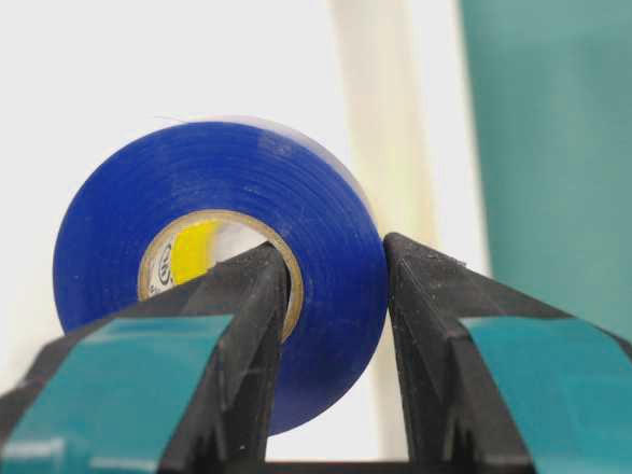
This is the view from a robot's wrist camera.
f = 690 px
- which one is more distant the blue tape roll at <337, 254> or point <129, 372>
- the blue tape roll at <337, 254>
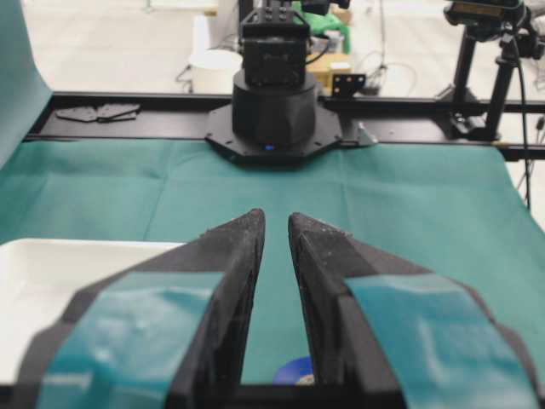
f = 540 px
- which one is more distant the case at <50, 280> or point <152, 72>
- point <152, 72>
